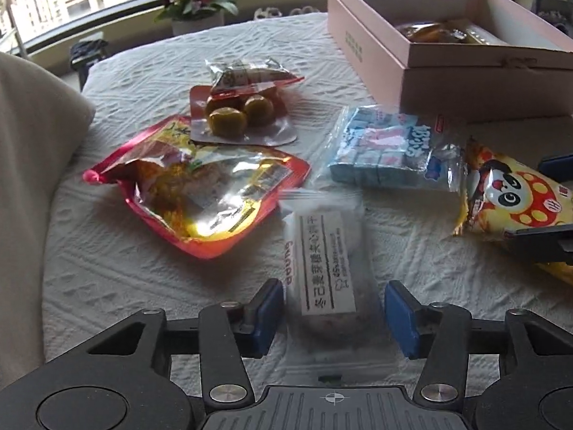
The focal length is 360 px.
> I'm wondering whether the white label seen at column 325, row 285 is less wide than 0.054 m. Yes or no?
Yes
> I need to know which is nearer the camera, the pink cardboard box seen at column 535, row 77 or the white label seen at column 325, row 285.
The white label
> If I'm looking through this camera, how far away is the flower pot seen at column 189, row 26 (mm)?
Around 1440 mm
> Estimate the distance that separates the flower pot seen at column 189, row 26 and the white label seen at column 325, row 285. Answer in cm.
Around 169.0 cm
